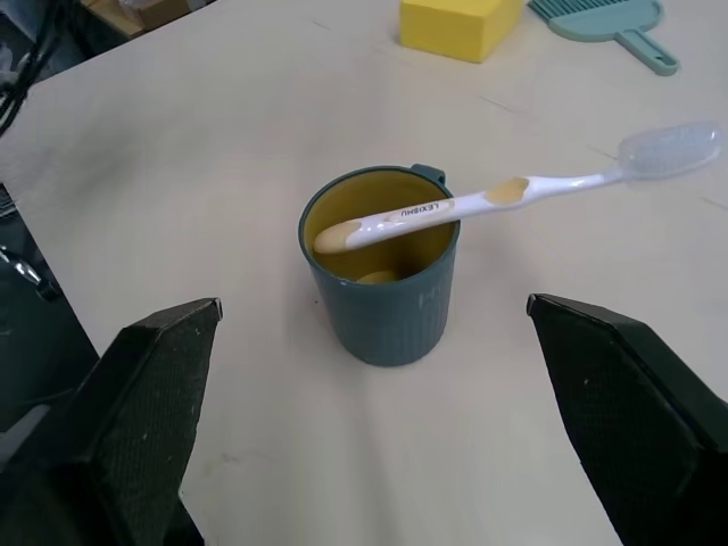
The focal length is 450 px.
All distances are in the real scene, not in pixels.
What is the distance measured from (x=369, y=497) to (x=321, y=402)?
0.06 metres

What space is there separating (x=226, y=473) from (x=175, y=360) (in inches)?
7.51

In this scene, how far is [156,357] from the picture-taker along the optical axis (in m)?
0.07

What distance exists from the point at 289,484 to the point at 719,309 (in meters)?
0.27

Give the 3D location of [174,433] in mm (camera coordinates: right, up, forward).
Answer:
(-31, -28, 76)

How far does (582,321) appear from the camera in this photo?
82 millimetres

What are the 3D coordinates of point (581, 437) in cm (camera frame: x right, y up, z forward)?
(4.2, -3.1, 8.2)

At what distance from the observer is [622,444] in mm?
70

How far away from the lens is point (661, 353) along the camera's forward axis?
0.07 meters

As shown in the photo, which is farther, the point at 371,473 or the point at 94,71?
the point at 94,71

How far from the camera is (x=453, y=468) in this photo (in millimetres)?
227

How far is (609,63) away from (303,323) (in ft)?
1.28

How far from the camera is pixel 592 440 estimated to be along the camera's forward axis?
7.8 centimetres

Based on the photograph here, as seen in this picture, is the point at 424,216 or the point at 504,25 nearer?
the point at 424,216

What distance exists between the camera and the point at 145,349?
0.227 ft

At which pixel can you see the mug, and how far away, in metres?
(385, 291), 0.205 metres

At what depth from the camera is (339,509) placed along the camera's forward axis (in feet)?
0.73
